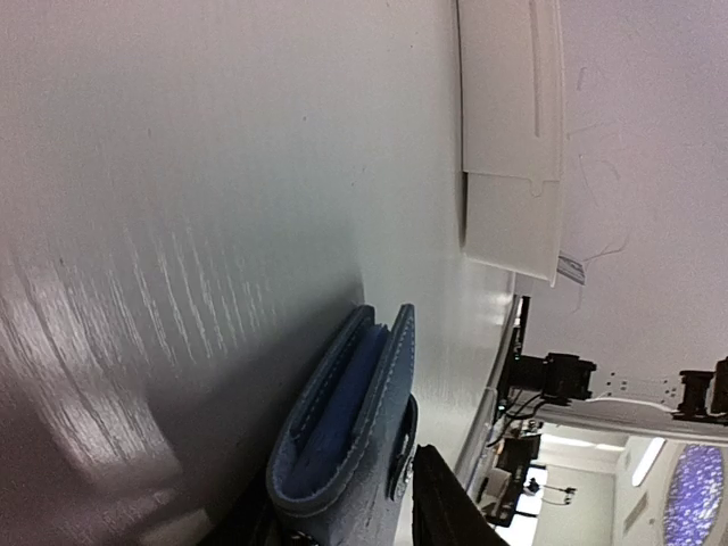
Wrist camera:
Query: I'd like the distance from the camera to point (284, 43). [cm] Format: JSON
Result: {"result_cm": 7.8}
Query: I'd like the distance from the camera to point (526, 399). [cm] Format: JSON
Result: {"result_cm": 60.0}
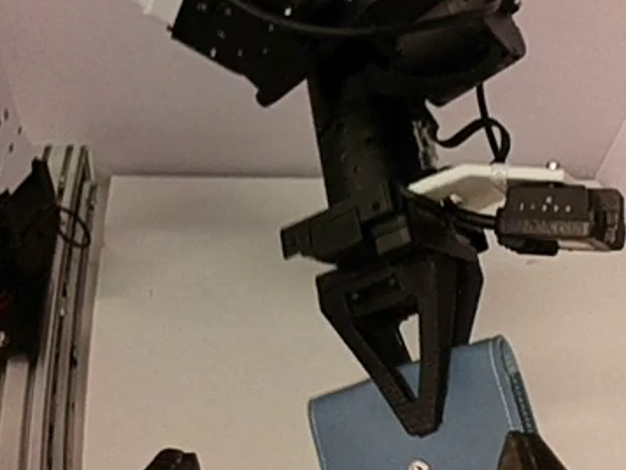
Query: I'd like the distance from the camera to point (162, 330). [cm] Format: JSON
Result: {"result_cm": 58.9}
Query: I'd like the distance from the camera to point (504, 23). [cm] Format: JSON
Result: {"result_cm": 27.2}
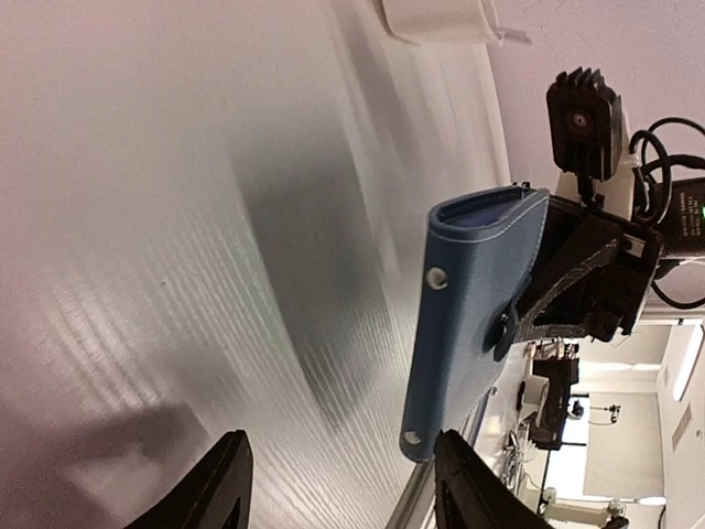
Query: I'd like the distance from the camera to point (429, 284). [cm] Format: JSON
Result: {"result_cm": 10.5}
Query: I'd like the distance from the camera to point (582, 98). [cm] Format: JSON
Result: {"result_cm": 13.8}
